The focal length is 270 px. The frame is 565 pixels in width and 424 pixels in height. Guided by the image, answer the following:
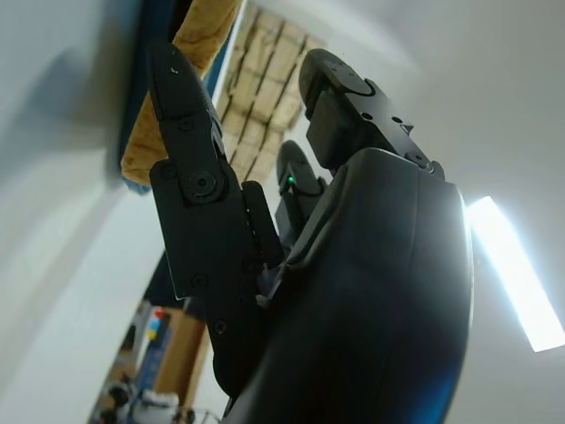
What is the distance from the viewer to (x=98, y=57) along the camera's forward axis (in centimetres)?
9.5

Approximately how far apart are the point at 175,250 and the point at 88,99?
72mm

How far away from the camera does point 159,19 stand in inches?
4.23

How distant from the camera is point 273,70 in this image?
1.81m

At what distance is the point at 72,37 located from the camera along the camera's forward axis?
0.258 ft

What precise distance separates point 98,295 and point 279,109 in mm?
1926

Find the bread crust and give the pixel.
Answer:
(206, 33)

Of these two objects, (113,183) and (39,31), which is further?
(113,183)

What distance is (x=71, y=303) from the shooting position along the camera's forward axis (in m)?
0.17

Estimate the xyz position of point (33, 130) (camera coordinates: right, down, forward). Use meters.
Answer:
(-0.073, -0.024, 0.078)

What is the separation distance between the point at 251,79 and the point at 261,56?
15.0cm

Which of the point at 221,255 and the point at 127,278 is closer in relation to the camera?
the point at 221,255

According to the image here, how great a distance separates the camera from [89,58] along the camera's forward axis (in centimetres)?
9.0

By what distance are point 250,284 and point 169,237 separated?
0.083 ft

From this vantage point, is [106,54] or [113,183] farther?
[113,183]

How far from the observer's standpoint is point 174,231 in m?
0.07

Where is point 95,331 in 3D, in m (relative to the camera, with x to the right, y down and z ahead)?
(-0.182, 0.117, 0.262)

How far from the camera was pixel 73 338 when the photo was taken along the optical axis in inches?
7.92
